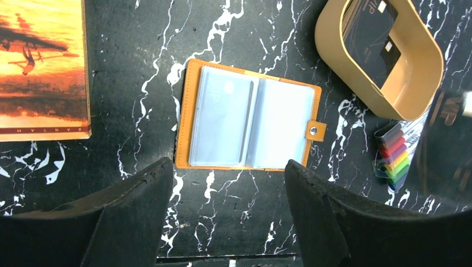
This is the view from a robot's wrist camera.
Operator: Rebuilding this photo as paper cutout layers, should the orange booklet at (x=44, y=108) be placed behind the black credit card at (x=370, y=47)?
Robot: no
Operator: To get the black credit card at (x=370, y=47) sharp after focusing on the orange booklet, would the focus have to move closer in?
Robot: no
Operator: To guard the orange booklet against a sideways collision with the black credit card at (x=370, y=47), on which side of the orange booklet should a bumper go, left or right?
Robot: right
Operator: Is pulling the orange booklet to the right in the photo a way to move it away from the black credit card at (x=370, y=47)?
Robot: no
